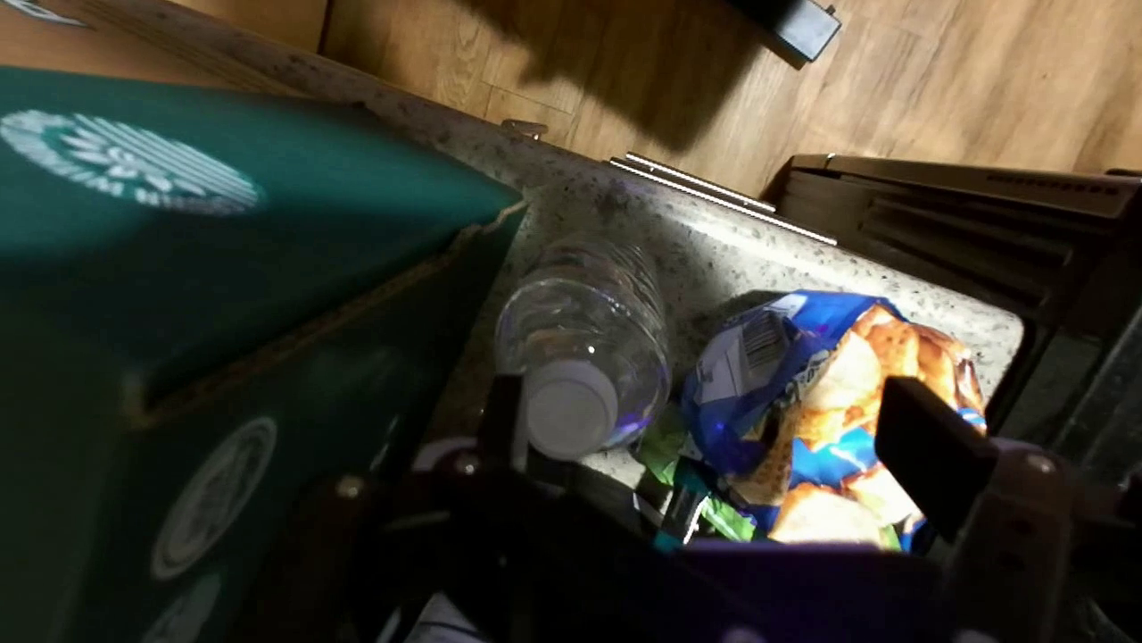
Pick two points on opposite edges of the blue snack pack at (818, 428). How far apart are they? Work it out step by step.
True size: about 12.1 cm
Opposite edges: (758, 525), (895, 308)
Size in the image = sqrt((895 - 758)^2 + (525 - 308)^2) = 257 px
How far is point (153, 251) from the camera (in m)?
0.119
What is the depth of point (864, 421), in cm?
28.8
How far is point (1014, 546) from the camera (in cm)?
8.7
